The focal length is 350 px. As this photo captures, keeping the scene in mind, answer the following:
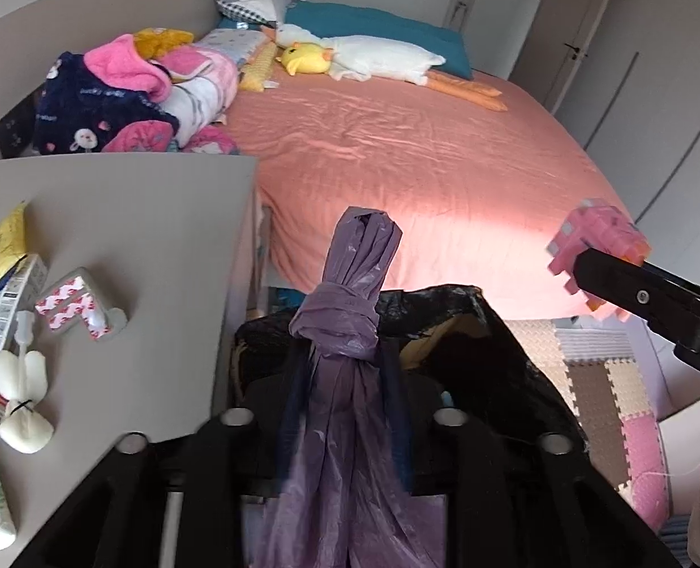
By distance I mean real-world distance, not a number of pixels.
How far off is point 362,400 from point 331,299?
0.117ft

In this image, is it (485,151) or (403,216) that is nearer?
(403,216)

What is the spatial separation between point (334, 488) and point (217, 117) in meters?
0.98

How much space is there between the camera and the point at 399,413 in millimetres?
83

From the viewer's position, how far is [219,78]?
74.9 cm

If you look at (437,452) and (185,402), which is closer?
(437,452)

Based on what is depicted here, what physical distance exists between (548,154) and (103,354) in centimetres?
157.2

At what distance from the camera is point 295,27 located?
49.34 inches

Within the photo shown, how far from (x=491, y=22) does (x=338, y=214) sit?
3908 millimetres

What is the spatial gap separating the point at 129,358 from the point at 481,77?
2.17 m

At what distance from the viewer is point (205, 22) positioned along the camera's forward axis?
1.18m

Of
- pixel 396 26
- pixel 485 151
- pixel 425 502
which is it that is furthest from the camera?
pixel 396 26

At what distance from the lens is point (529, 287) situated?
1.05 meters

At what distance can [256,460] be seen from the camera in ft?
0.22

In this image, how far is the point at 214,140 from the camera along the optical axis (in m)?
0.68

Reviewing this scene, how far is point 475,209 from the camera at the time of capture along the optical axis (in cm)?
89.7

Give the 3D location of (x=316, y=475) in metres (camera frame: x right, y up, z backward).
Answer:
(-0.010, -0.058, -0.094)

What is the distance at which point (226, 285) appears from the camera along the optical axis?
273 mm

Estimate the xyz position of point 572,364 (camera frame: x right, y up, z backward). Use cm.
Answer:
(92.3, -34.0, -121.4)

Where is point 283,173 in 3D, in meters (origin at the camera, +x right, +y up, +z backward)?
(-0.159, 0.266, -0.800)

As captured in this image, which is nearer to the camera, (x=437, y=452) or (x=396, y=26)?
(x=437, y=452)

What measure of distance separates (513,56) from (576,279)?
4.54m

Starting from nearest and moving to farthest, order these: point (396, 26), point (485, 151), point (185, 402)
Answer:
point (185, 402) → point (485, 151) → point (396, 26)
